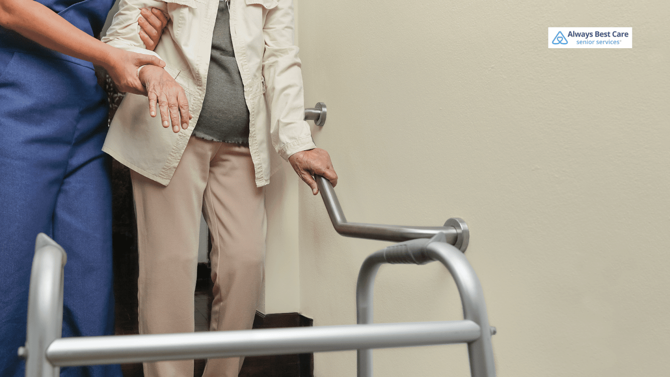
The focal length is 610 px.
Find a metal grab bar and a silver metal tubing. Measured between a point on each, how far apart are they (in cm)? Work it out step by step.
Metal grab bar: pixel (389, 231), depth ~ 108.0 cm
Silver metal tubing: pixel (254, 341), depth ~ 65.4 cm
Difference across the image ~ 20.4 cm
Depth difference = 108.0 - 65.4 = 42.6 cm
Total distance = sqrt(difference across the image**2 + depth difference**2) = sqrt(20.4**2 + 42.6**2) = 47.2 cm
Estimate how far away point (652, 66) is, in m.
0.84
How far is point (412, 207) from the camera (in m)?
1.33
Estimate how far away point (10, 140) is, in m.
1.25
